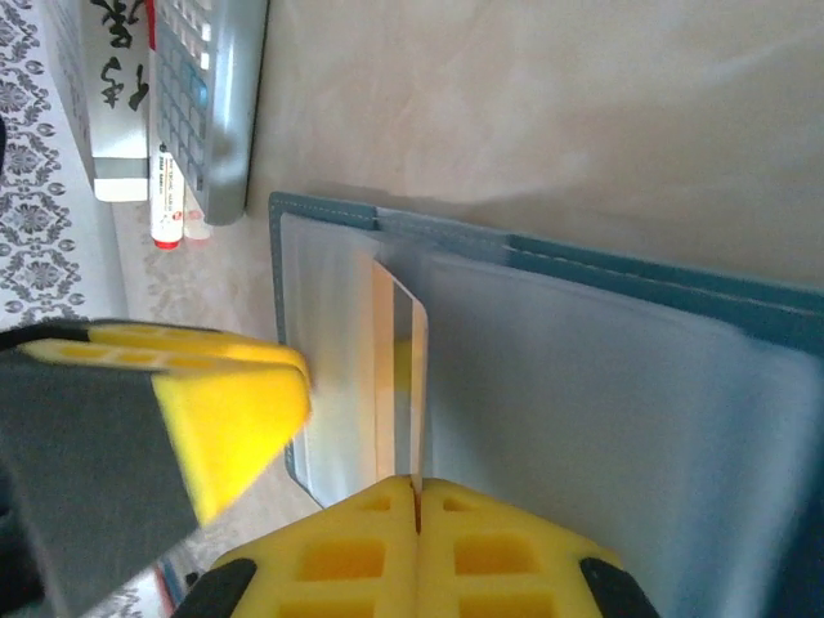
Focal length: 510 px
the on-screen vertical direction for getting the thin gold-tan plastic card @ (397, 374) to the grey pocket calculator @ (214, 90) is up
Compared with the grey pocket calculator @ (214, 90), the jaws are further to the right in the image.
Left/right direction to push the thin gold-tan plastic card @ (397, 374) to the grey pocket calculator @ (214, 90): left.
